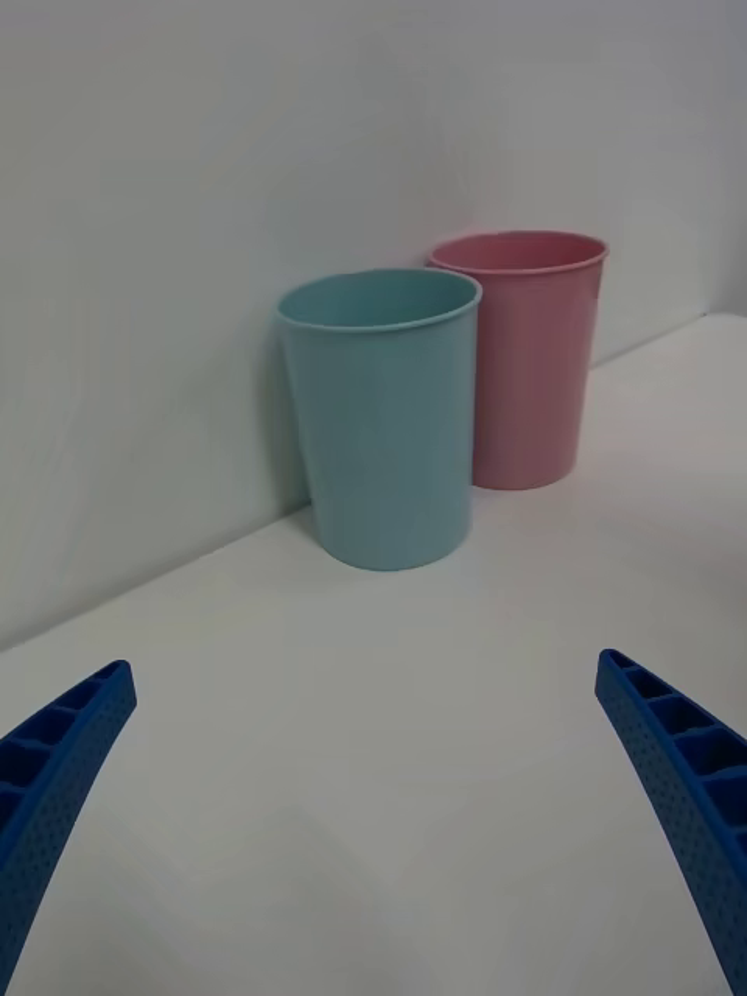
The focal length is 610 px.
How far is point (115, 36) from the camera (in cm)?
38.8
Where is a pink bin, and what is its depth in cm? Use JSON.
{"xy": [525, 363], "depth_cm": 55.0}
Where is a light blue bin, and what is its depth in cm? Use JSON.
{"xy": [383, 420], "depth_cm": 46.0}
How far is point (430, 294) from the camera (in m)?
0.529
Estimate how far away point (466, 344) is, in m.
0.460
